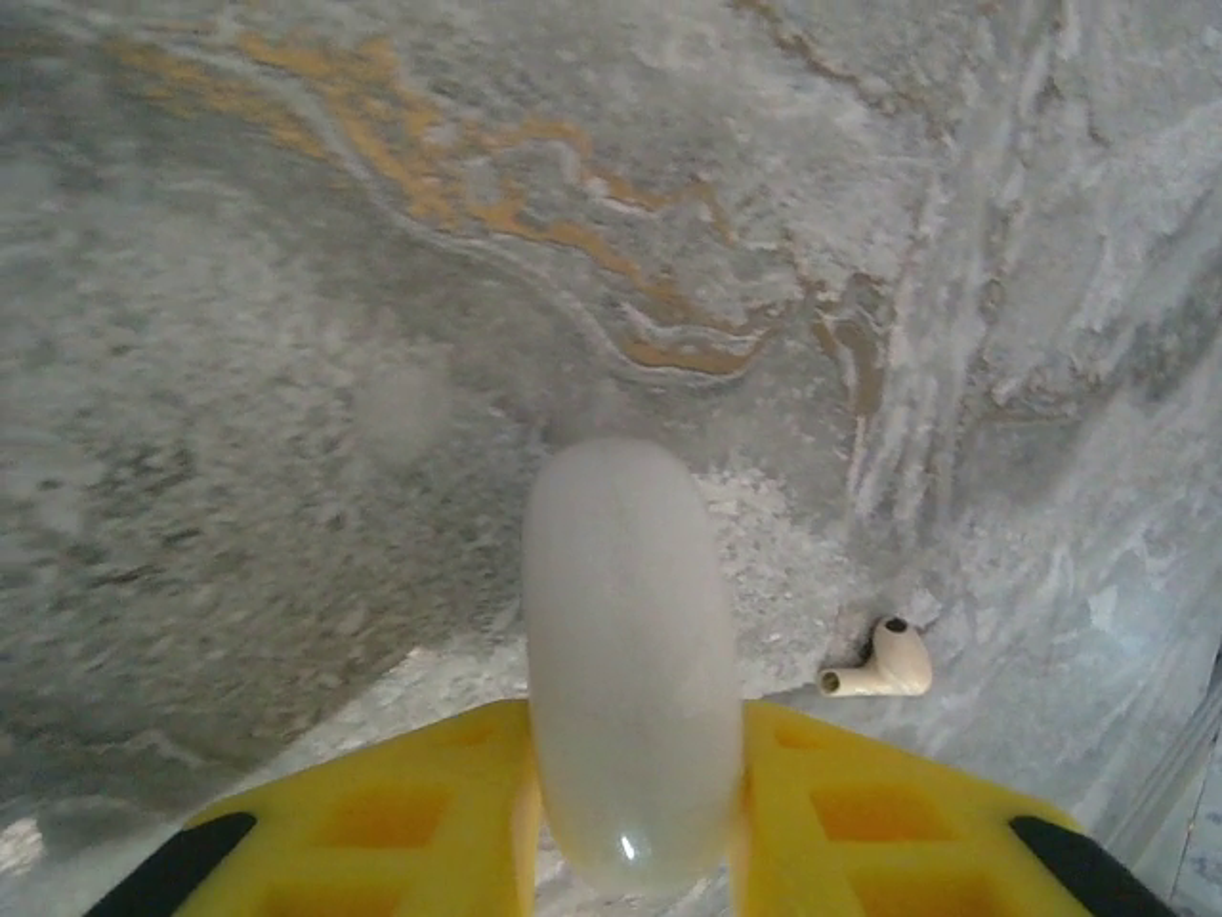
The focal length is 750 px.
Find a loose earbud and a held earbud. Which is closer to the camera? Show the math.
Loose earbud: at (879, 660), depth ≈ 17.4 cm
Held earbud: at (627, 631), depth ≈ 6.5 cm
Compare the depths: 6.5 < 17.4
Closer to the camera: held earbud
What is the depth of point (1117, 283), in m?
0.218
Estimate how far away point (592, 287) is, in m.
0.103
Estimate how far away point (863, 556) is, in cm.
16.8
